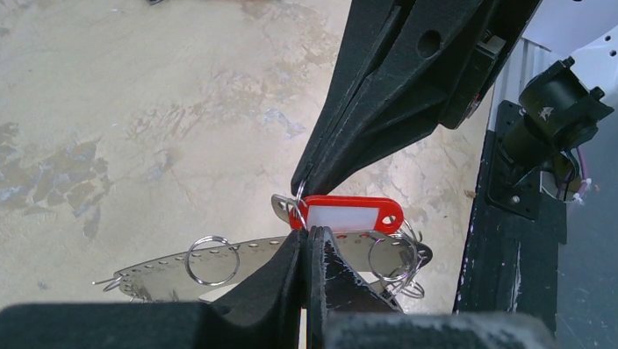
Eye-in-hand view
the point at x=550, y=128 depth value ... 41 cm.
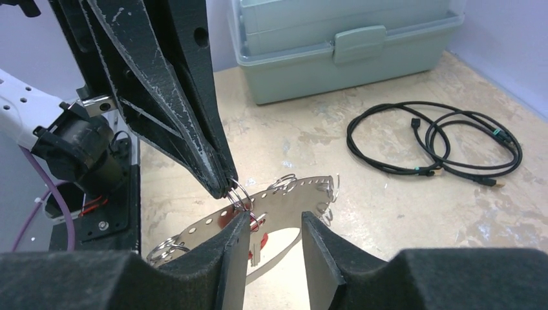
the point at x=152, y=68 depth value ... 13 cm.
